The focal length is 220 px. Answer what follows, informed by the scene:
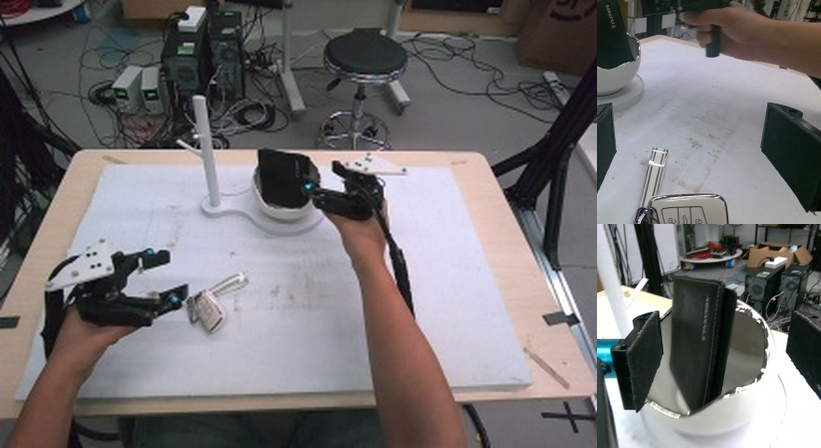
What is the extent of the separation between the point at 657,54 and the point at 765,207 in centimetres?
45.7

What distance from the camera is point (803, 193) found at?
0.281ft

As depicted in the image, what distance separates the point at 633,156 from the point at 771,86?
0.359 m

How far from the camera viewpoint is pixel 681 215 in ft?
0.563

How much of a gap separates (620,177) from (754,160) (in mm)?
164

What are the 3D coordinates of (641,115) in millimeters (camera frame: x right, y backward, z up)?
(-103, -318, -5)

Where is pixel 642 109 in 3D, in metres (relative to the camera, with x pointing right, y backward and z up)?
(-0.105, -0.328, 0.003)

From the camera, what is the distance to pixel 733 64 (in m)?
0.589

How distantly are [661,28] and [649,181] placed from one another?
4.514 ft

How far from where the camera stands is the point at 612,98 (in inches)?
12.48

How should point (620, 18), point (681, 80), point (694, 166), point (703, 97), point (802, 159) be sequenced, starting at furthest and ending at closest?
point (681, 80) > point (703, 97) > point (620, 18) > point (694, 166) > point (802, 159)

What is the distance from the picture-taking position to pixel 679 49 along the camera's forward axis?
62.6cm

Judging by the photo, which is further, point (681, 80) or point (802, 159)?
point (681, 80)

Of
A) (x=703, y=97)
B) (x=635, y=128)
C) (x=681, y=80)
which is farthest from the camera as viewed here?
(x=681, y=80)

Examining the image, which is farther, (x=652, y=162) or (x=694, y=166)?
(x=694, y=166)

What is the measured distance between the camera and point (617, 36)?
0.312m

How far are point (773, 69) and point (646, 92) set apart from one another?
365mm

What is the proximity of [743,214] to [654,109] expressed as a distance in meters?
0.198

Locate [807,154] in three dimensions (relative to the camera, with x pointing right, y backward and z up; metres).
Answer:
(0.034, -0.084, -0.015)

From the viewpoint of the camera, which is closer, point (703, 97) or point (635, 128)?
point (635, 128)

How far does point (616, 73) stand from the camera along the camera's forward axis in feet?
0.941

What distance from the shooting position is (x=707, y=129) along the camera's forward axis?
0.318 meters

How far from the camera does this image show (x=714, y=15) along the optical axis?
1.018ft
